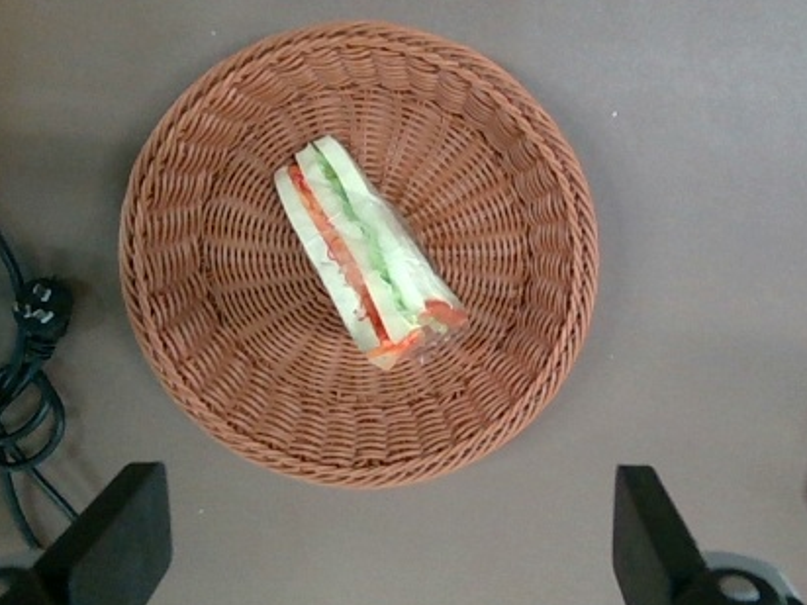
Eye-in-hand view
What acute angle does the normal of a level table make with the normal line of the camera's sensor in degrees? 16
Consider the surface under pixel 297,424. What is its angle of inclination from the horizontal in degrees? 55
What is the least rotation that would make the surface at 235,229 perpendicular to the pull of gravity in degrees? 4
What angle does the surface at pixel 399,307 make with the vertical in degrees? 59
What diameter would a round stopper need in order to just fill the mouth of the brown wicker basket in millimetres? 273
